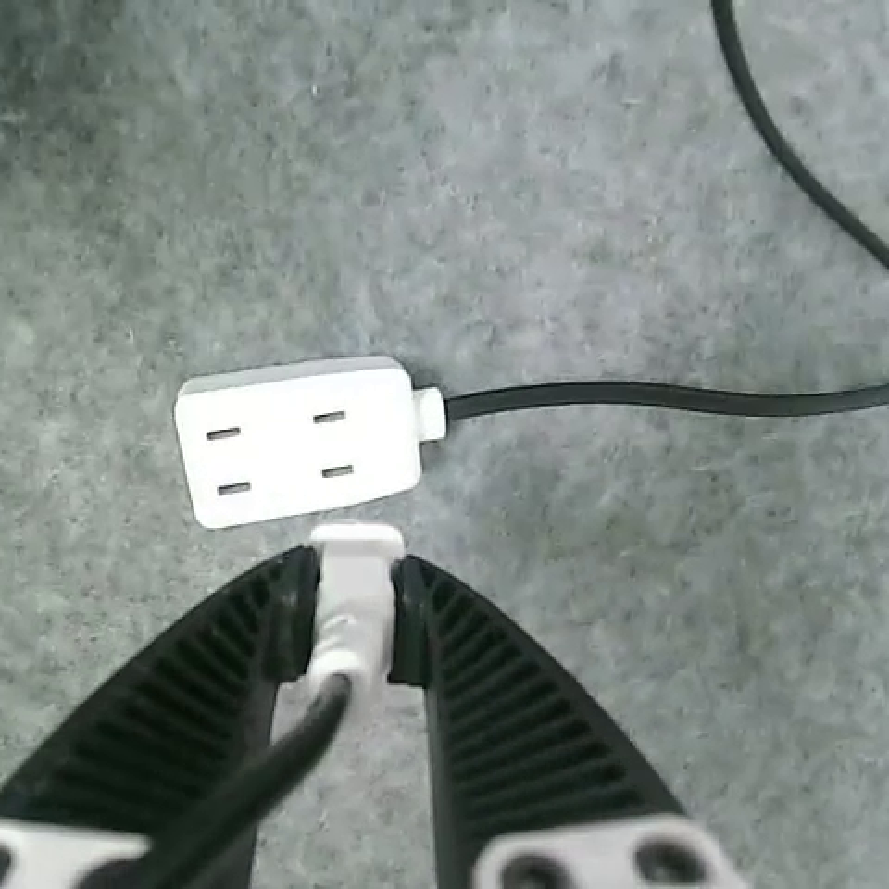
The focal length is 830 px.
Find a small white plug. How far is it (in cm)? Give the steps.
Location: (358, 554)
Opposite edges: (315, 613), (393, 615)
Apparent size = sqrt((393 - 315)^2 + (615 - 613)^2) = 78 px
True size: about 1.1 cm
Depth = focal length * true size / apparent size = 830 * 1.1 / 78 = 11.7 cm
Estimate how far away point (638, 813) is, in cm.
8.0
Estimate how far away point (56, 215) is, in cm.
17.4
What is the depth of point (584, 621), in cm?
21.7
